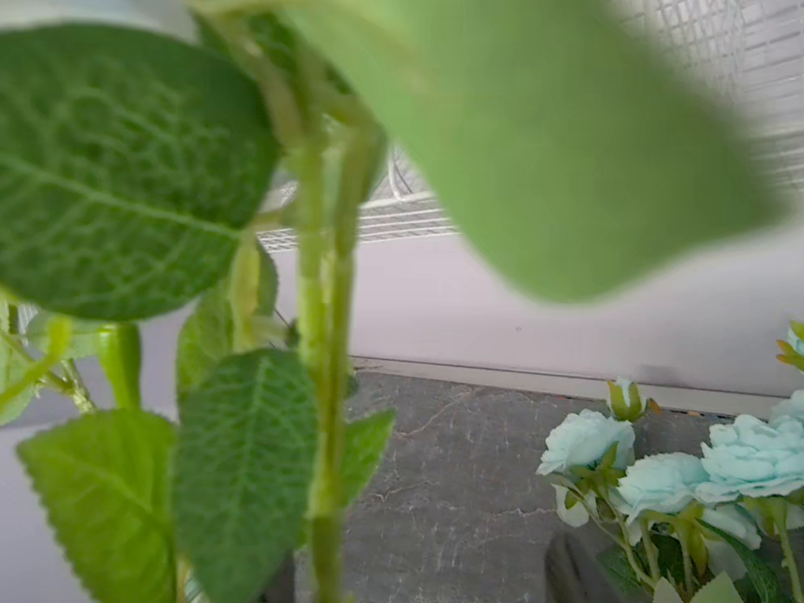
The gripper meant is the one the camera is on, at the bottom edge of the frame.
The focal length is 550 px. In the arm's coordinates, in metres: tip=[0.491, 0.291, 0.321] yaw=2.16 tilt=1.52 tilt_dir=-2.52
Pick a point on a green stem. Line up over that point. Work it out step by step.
Green stem: at (798, 592)
Going straight down, the gripper lands at: (415, 571)
Gap right in the picture ≈ 0.079 m
Gap up in the picture ≈ 0.106 m (measured in the arm's xy plane; from this camera angle, the point appears below the landing spot)
Picture right, in the arm's axes = (cos(yaw), sin(yaw)) = (cos(2.16), sin(2.16)) = (-0.556, 0.831)
Picture up, in the arm's axes = (-sin(yaw), cos(yaw)) = (-0.831, -0.556)
Move = gap right × picture right + gap up × picture up = 0.079 × (-0.556, 0.831) + 0.106 × (-0.831, -0.556) = (-0.132, 0.007) m
New position = tip + move = (0.491, 0.291) + (-0.132, 0.007) = (0.359, 0.298) m
Distance to move = √((-0.132)² + 0.007²) = 0.132 m
Lined up before the move (within 0.02 m)? 0.132 ≥ 0.02, so no
